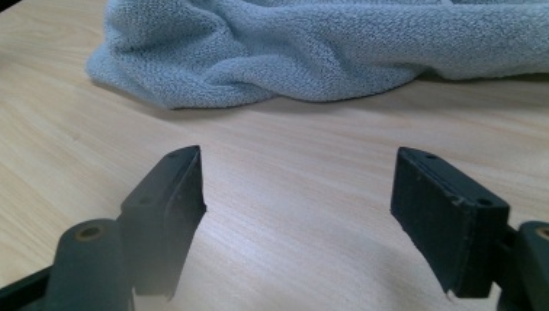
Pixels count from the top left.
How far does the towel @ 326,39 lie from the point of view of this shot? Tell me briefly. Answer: The camera is 7in from the towel @ 326,39.
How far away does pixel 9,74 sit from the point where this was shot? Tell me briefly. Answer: 13in or so.
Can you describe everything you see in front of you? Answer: A greyish-blue towel lies folded or bunched along the far side of a pale wood-grain surface. My two dark gripper fingers are open at the left and right, and the area between them is empty.
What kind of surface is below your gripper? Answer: It is a flat, light-coloured surface with a wood-grain look.
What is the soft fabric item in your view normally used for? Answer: It is a towel, normally used for drying or wiping things.
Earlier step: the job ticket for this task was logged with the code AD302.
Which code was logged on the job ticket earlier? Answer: The job ticket was logged with the code AD302.
